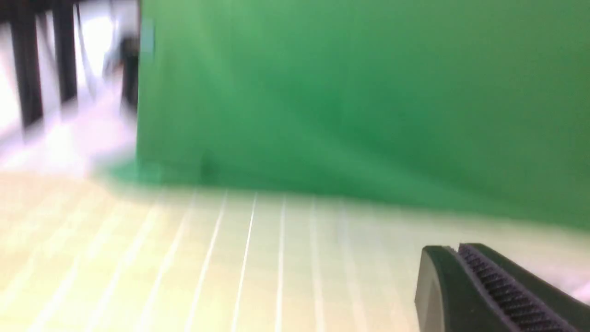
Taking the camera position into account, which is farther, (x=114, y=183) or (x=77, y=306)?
(x=114, y=183)

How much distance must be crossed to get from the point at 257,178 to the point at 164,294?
324mm

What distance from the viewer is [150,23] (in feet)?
2.315

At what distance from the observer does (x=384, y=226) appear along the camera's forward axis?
2.439 feet

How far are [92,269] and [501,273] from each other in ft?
1.788

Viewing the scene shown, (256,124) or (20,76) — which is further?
(20,76)

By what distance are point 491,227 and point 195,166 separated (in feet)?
1.893

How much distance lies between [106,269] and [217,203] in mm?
232

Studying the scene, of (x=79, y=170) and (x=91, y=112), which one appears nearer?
(x=79, y=170)

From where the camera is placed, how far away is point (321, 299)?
1.786 ft

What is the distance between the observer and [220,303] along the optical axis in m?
0.512

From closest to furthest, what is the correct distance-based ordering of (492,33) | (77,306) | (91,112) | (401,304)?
1. (77,306)
2. (401,304)
3. (492,33)
4. (91,112)

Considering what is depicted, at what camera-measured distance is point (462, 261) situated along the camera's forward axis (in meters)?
0.105

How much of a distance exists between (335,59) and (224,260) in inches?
15.02

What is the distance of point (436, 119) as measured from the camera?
74.5cm

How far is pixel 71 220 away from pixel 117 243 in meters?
0.095

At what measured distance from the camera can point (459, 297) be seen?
0.091 m

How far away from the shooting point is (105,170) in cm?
78.2

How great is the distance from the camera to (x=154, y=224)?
649 mm

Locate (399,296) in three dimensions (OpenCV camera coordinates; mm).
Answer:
(142, 172, 573)

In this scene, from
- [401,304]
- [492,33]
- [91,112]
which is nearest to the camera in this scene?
[401,304]

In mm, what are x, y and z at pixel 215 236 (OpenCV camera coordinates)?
(-124, 101, 641)

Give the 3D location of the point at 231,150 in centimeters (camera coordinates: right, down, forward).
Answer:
(-12.2, -3.9, 77.6)
